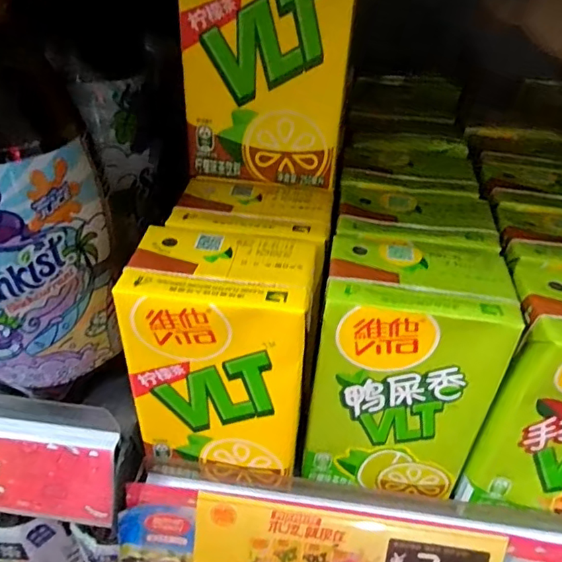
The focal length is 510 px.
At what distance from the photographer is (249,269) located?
0.176 m

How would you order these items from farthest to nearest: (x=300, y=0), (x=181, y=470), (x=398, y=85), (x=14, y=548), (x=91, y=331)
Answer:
1. (x=398, y=85)
2. (x=14, y=548)
3. (x=181, y=470)
4. (x=91, y=331)
5. (x=300, y=0)

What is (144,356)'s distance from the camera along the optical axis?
0.183 meters

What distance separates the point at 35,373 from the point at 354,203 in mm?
146

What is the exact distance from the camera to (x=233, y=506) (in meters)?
0.217

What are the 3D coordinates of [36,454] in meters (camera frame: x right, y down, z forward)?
(-0.100, 0.071, 0.211)

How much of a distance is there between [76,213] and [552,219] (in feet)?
0.615

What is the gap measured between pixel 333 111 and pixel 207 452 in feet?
0.487

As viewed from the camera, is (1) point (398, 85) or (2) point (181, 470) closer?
(2) point (181, 470)

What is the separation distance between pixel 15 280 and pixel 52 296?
14 mm

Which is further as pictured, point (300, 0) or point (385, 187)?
point (385, 187)

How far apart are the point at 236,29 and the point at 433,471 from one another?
19.0cm

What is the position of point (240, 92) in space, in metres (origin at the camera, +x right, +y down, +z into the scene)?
(-0.016, -0.075, 0.204)

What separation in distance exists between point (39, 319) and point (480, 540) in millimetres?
195

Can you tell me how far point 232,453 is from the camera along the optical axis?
211 millimetres

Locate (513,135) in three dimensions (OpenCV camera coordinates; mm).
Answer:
(131, -82, 290)

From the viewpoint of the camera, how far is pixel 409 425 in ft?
0.644

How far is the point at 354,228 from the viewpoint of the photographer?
0.662 ft

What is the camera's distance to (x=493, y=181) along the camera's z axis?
24.2cm

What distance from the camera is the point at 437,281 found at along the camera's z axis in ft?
0.574

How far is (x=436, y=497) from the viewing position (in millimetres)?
219

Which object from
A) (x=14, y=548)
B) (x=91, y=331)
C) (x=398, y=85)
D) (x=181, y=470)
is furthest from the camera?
(x=398, y=85)

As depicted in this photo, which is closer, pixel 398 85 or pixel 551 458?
pixel 551 458
